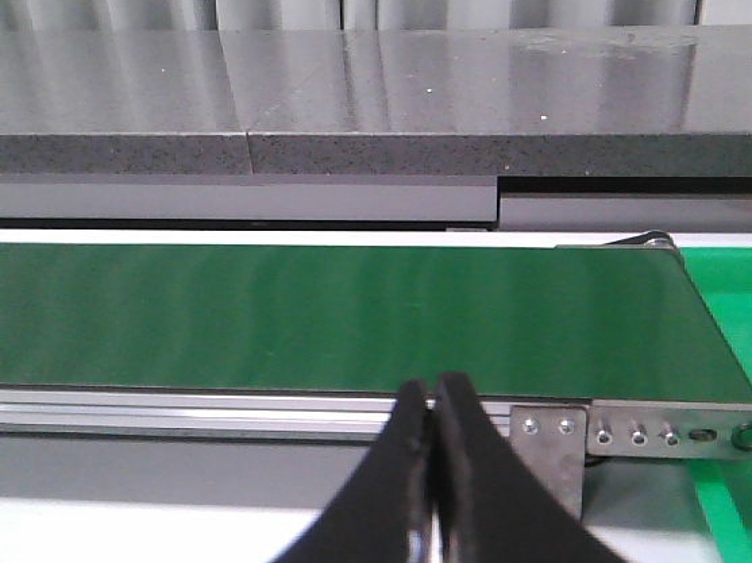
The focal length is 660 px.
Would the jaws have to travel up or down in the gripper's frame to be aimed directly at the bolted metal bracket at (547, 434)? It's down.
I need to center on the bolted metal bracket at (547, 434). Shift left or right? Right for the bolted metal bracket at (547, 434).
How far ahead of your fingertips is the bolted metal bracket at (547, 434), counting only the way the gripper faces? Close to 5.9 in.
